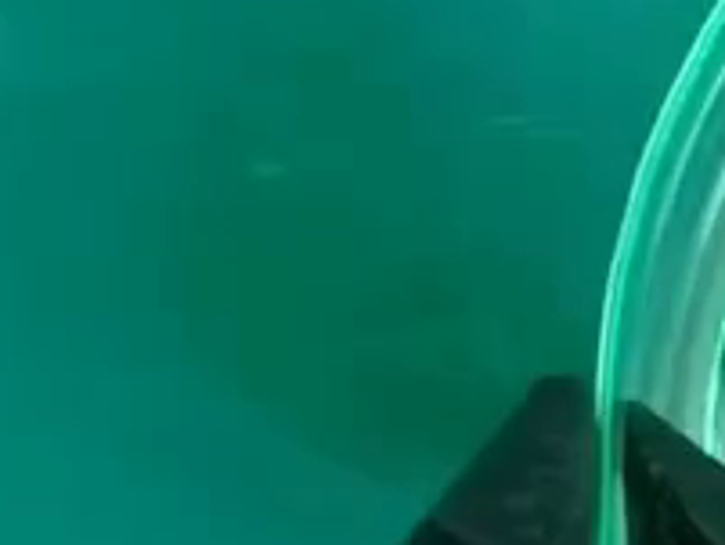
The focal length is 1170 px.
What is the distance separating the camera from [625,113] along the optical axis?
0.103 metres

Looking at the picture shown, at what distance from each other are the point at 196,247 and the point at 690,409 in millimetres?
51

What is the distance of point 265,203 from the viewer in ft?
0.334

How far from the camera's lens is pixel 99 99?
0.322 feet

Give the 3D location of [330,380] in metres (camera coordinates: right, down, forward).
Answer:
(-0.003, 0.010, 0.106)

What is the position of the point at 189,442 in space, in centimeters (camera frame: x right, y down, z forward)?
(-1.5, 1.5, 10.7)

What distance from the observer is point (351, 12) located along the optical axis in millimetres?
98

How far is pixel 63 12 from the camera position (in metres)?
0.096

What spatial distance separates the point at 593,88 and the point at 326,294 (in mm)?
30

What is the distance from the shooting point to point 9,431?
4.15 inches

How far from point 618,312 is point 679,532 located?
0.033m

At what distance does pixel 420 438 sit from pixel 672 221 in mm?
31

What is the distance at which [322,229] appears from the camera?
0.103m

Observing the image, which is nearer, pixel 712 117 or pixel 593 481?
pixel 593 481

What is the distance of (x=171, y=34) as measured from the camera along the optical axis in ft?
0.319

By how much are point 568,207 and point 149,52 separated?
0.039 meters

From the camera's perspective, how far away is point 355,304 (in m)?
0.104

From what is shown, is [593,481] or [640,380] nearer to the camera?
[593,481]

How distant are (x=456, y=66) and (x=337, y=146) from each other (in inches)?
0.49

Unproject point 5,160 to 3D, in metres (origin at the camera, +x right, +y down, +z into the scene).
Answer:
(-0.029, -0.009, 0.099)
